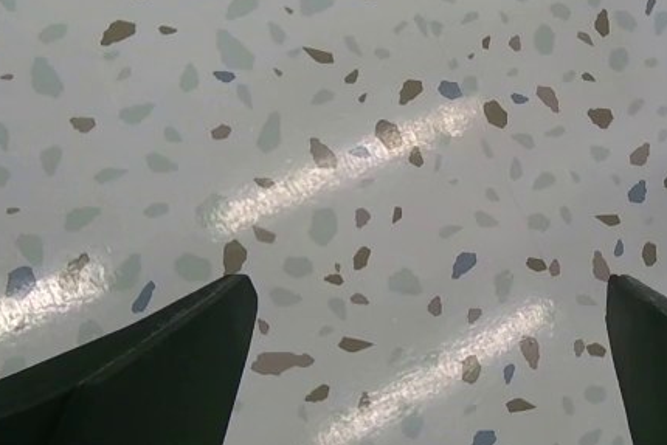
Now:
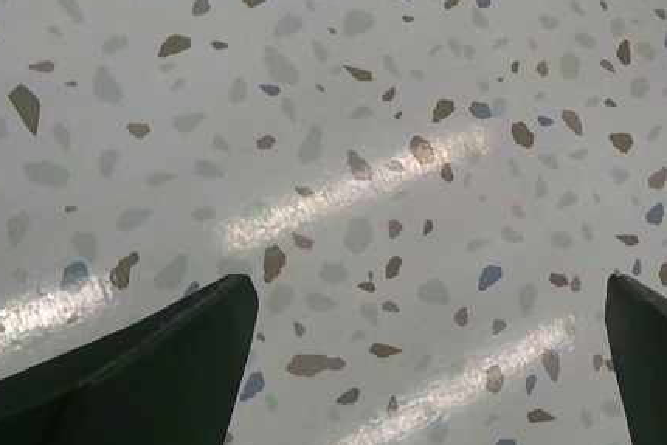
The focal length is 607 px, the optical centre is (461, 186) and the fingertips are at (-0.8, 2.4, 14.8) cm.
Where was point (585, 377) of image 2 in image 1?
[566, 363]
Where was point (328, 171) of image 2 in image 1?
[289, 160]
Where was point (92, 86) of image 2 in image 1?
[30, 78]
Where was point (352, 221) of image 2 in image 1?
[316, 212]
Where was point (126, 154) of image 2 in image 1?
[70, 150]
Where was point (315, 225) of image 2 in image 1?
[277, 217]
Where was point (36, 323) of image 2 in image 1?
out of view
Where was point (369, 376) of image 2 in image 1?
[339, 371]
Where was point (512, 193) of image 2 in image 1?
[486, 175]
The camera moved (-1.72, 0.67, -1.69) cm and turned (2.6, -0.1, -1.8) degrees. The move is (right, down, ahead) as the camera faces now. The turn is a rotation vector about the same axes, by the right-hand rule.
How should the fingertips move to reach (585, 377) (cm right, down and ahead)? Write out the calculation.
In image 1: (566, 363)
Lens distortion: small
Corrected for the turn = (566, 363) rotated by (-2.6, 0.1, 1.8) degrees = (562, 397)
Shift in x = 562 - 585 = -23 px
Pixels from centre = 562 - 461 = 101 px
Depth = (focal length * move right - pixels from centre * move ahead) / shift = (607 * (-1.72) - 101 * (-1.69)) / (-23) = (-1044.04 - (-170.69)) / (-23) = -873.35 / (-23) = 38.0 cm
Right of the camera = (x - centre x) * depth / focal length = (585 - 461) * 38.0 / 607 = 7.8 cm
Down from the camera = (y - centre y) * depth / focal length = (377 - 186) * 38.0 / 607 = 12.0 cm
From the fingertips = (right, down, depth) - fingertips = (7.8, 12.0, 38.0) - (-0.8, 2.4, 14.8) = (8.6, 9.6, 23.2) cm
If I closed now, would that point be between the fingertips? no
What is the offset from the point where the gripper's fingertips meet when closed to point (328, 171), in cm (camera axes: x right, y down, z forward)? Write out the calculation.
In image 1: (289, 160)
Lens distortion: small
Corrected for the turn = (289, 160) rotated by (-2.6, 0.1, 1.8) degrees = (291, 182)
Shift in x = 291 - 328 = -37 px
Pixels from centre = 291 - 461 = -170 px
Depth = (focal length * move right - pixels from centre * move ahead) / shift = (607 * (-1.72) - (-170) * (-1.69)) / (-37) = (-1044.04 - 287.3) / (-37) = -1331.34 / (-37) = 36.0 cm
Right of the camera = (x - centre x) * depth / focal length = (328 - 461) * 36.0 / 607 = -7.9 cm
Down from the camera = (y - centre y) * depth / focal length = (171 - 186) * 36.0 / 607 = -0.9 cm
From the fingertips = (right, down, depth) - fingertips = (-7.9, -0.9, 36.0) - (-0.8, 2.4, 14.8) = (-7.1, -3.3, 21.2) cm
If I closed now, would that point be between the fingertips? no
